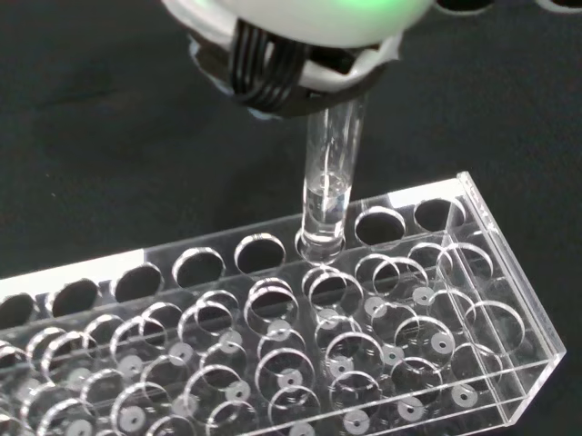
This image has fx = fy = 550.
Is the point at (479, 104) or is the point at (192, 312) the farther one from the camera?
point at (479, 104)
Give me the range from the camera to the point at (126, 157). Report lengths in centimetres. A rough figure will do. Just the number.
35
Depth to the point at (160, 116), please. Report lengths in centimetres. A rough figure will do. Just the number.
37
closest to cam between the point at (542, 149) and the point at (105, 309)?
point at (105, 309)
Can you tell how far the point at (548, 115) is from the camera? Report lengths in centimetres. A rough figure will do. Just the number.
34
